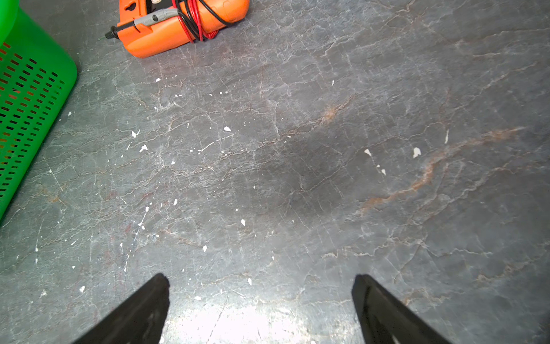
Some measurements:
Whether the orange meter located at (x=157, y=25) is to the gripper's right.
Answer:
nope
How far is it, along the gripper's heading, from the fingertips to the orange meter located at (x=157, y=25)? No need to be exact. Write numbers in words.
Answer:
twenty-one centimetres
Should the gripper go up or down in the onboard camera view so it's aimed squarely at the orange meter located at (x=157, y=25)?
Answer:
up
